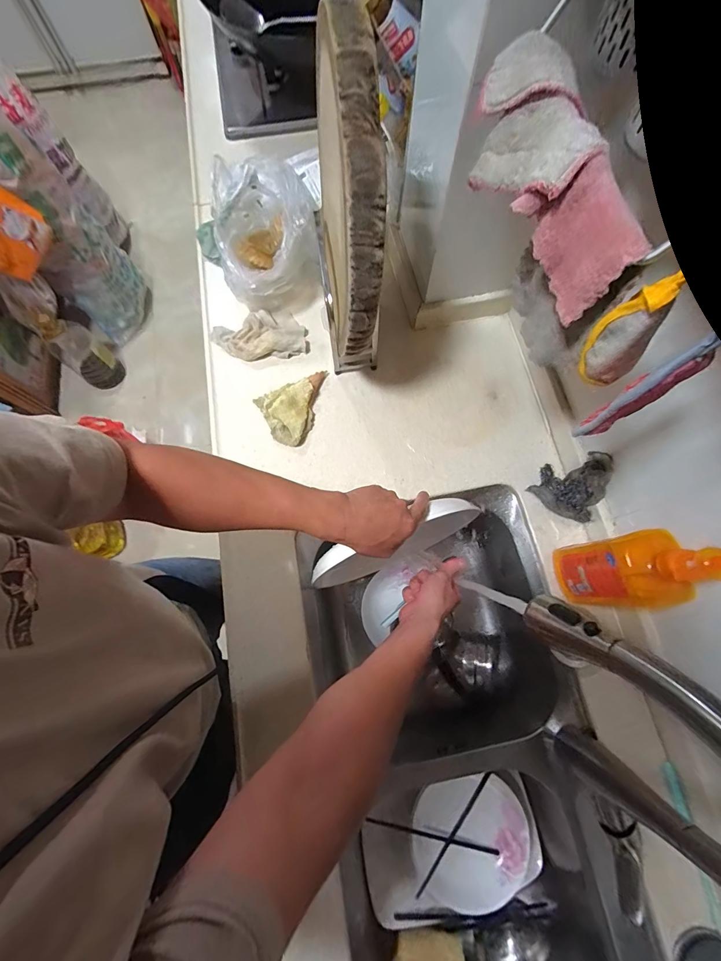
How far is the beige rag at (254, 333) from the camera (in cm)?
70.5
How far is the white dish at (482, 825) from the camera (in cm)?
60.7
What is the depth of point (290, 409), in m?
0.645
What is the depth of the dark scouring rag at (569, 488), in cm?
58.1
